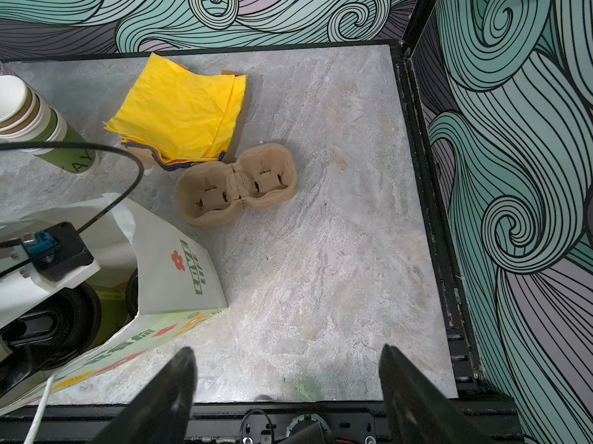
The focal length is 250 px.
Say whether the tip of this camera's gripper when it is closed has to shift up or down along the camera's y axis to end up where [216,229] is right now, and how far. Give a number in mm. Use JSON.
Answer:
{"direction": "up", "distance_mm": 35}

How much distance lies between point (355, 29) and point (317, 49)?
106 millimetres

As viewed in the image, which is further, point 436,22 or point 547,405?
point 436,22

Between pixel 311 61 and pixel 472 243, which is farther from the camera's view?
pixel 311 61

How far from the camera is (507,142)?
1.304 ft

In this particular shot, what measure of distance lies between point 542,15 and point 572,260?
0.30 meters

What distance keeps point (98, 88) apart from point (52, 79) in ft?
0.40

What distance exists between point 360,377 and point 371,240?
0.719ft

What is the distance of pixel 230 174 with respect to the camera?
1.486 ft

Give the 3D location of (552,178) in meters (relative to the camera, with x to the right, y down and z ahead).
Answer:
(0.330, -0.053, 0.342)

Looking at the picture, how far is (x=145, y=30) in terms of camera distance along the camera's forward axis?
603 mm

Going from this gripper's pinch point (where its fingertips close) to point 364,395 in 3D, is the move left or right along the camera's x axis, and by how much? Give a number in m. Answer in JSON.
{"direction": "right", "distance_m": 0.112}

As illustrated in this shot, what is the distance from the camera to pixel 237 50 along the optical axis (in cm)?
65.1

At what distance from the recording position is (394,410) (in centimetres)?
9.0

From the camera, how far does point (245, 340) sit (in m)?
0.42

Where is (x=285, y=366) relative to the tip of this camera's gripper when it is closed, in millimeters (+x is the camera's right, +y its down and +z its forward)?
(-14, 173, 320)

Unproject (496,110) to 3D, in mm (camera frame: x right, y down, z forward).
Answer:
(315, -165, 414)

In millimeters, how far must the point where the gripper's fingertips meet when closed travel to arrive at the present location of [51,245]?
197

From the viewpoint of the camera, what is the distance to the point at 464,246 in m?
0.50

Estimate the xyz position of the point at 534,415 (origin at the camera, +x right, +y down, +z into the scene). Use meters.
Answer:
(0.342, 0.262, 0.384)

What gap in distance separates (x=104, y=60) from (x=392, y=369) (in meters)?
0.84

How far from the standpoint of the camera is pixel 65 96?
0.56m

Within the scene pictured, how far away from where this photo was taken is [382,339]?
0.43 meters

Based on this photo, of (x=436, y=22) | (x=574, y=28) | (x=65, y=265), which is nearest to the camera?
(x=65, y=265)

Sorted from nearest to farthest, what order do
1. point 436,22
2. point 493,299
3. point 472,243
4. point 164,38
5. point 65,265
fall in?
point 65,265 → point 493,299 → point 472,243 → point 436,22 → point 164,38

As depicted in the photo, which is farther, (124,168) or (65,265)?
(124,168)

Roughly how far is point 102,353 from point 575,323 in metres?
0.53
